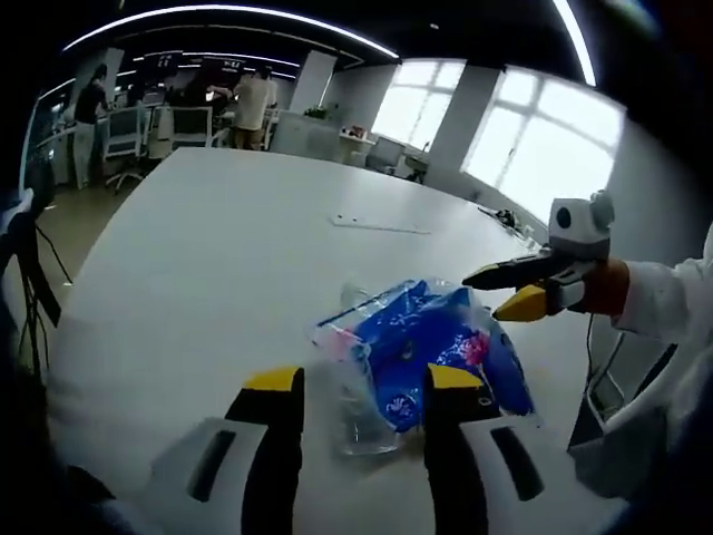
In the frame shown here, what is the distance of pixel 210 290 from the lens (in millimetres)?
224

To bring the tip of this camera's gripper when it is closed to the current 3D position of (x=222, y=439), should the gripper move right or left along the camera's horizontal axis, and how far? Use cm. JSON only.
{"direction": "left", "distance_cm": 4.1}

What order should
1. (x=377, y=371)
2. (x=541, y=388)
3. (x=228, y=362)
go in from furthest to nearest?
1. (x=541, y=388)
2. (x=228, y=362)
3. (x=377, y=371)

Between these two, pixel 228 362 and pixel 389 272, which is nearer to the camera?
pixel 228 362

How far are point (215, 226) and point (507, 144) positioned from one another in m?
2.954

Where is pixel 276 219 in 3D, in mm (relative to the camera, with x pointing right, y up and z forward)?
(-160, 85, 406)

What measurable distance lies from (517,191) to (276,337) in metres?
2.754

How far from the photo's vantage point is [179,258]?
9.40 inches

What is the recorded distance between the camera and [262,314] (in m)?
0.229

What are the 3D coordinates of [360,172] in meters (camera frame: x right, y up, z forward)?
(-0.017, 0.417, 0.999)

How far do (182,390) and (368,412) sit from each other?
0.164 meters

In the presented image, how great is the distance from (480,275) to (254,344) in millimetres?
262

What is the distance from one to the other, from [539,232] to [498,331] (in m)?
2.328

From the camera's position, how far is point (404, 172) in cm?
311.7

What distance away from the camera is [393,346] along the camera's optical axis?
0.159 m

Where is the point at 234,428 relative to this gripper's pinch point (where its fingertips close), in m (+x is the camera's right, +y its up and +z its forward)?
(-0.040, -0.003, -0.070)

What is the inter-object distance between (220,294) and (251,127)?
2552 millimetres

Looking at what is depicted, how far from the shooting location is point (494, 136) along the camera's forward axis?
7.341 ft

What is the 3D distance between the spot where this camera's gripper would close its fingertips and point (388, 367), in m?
0.037

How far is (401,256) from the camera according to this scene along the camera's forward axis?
0.448 metres

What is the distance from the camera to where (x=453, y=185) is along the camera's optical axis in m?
2.776

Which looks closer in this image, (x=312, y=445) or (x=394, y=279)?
(x=312, y=445)

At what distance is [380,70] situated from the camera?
377.5cm

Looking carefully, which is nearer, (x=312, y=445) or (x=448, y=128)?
(x=312, y=445)

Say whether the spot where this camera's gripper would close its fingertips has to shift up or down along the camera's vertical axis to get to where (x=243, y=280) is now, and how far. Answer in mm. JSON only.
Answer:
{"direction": "up", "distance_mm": 32}

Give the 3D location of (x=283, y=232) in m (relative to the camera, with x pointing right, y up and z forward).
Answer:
(-0.135, 0.055, 0.376)

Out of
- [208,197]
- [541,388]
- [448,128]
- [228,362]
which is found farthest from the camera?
[448,128]
